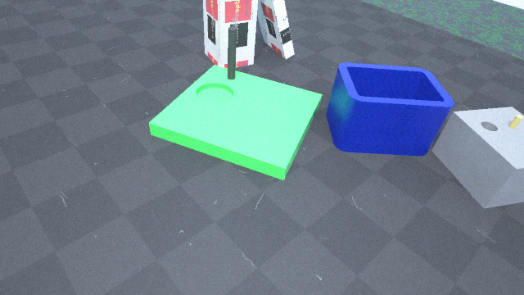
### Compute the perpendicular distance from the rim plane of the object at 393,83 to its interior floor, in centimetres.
about 5.0 cm

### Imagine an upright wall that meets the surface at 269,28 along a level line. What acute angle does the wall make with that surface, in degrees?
about 21 deg

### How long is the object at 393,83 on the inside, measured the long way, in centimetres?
about 8.0 cm

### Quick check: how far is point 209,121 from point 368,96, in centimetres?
about 17.2 cm

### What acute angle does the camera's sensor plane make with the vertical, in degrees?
about 41 deg

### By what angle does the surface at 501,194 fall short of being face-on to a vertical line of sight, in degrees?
about 90 deg

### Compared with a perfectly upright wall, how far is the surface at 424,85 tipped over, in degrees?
about 0 deg

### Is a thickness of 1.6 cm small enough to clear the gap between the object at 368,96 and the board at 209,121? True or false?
false

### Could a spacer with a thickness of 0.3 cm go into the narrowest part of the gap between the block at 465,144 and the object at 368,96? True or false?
true

